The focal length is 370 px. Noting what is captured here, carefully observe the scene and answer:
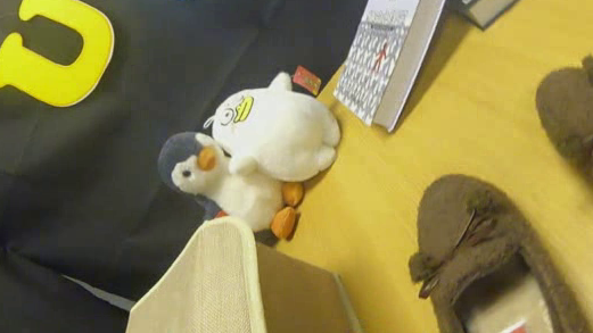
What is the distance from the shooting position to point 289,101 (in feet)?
1.79

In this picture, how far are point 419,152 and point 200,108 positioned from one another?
583 mm

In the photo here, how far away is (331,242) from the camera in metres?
0.47

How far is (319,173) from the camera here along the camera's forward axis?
1.870ft

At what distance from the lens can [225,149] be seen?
549 mm

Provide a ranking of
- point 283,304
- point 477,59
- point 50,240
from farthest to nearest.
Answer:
point 50,240 → point 477,59 → point 283,304

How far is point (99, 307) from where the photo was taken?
0.88m

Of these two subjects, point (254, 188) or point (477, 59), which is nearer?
point (477, 59)

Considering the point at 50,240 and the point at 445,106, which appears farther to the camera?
the point at 50,240

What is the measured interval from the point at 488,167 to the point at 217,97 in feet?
2.16

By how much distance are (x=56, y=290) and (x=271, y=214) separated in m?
0.75

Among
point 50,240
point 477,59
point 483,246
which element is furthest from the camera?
point 50,240

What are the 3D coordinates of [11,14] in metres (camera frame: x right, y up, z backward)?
(-0.673, 0.460, -0.647)

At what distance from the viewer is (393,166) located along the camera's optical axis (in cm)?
43.8

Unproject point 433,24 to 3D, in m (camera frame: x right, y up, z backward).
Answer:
(0.168, 0.198, -0.401)

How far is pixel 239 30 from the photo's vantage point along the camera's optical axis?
2.560ft

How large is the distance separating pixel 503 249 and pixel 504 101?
0.21 meters

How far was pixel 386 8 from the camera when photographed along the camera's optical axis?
18.91 inches

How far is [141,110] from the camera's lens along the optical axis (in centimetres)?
82.0

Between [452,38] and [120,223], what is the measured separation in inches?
36.18

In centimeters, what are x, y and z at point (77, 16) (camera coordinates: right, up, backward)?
(-48.7, 41.7, -69.4)

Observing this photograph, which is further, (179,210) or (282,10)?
(179,210)

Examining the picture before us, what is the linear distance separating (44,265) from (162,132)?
2.039 feet
